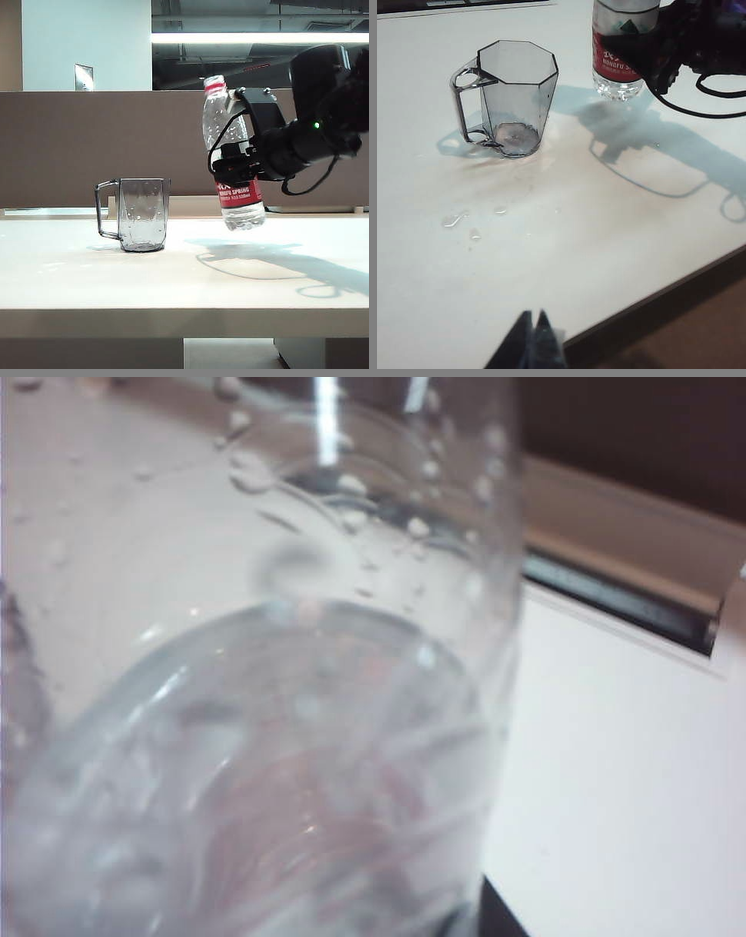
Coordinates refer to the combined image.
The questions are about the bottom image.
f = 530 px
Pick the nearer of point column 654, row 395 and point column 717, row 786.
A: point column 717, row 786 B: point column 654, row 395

A

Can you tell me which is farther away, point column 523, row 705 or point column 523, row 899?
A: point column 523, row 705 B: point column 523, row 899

A

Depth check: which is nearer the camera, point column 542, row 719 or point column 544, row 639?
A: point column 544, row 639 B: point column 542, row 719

B

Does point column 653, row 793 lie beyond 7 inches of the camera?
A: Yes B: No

A

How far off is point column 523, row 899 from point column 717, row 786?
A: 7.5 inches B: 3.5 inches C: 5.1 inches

C

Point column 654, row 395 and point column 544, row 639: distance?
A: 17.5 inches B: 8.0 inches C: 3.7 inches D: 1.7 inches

B

